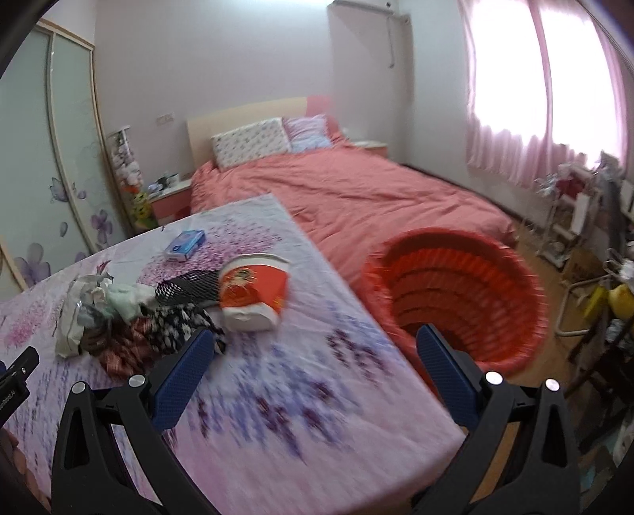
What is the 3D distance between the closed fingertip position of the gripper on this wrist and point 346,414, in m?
0.094

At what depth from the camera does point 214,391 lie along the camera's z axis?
0.183 metres

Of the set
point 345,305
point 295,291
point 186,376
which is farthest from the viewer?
point 295,291

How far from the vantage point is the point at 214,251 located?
14.63 inches

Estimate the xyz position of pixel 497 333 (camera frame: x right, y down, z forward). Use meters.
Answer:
(0.310, 0.127, 0.319)

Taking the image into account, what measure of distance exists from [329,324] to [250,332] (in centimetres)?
8.2

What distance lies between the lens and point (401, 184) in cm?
124.3

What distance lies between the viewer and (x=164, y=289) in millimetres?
242

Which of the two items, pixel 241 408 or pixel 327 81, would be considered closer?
pixel 241 408

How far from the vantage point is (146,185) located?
6.065 feet

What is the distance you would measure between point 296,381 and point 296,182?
4.380 ft

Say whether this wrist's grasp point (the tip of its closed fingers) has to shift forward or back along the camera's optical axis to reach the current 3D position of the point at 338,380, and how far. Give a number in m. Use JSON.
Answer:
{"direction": "forward", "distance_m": 0.058}

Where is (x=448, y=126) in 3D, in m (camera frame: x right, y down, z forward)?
(1.470, -1.479, 2.140)

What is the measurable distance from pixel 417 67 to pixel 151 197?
125.55 inches

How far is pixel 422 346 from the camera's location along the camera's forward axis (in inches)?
3.87

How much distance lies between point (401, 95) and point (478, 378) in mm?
3320

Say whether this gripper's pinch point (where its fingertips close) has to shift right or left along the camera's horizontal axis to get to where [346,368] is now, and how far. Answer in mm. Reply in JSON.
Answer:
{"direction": "right", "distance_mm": 24}

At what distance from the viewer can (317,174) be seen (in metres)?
1.514

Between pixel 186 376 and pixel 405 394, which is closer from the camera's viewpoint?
pixel 186 376

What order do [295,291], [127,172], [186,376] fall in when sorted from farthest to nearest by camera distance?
1. [127,172]
2. [295,291]
3. [186,376]

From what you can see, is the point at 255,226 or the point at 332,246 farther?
the point at 332,246

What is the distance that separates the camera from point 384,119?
2536 millimetres

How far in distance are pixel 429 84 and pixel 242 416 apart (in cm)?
319.8

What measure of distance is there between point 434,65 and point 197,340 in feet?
10.412

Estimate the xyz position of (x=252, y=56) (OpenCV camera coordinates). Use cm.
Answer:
(-60.0, -189.7, 164.5)

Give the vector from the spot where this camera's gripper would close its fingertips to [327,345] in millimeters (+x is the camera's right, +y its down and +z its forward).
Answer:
(9, 44, 89)

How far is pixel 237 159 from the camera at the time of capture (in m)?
1.857
